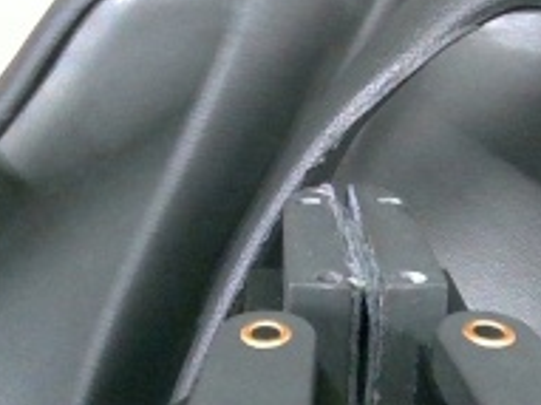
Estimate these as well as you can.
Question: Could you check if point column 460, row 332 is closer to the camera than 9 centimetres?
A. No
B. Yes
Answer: B. Yes

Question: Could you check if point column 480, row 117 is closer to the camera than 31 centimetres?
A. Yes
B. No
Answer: A. Yes

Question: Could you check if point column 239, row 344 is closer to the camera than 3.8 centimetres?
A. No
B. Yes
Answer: A. No

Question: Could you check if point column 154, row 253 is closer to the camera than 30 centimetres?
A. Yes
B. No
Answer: A. Yes

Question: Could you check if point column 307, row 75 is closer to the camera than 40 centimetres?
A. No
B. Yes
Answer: B. Yes

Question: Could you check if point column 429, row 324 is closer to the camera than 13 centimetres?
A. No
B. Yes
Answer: B. Yes

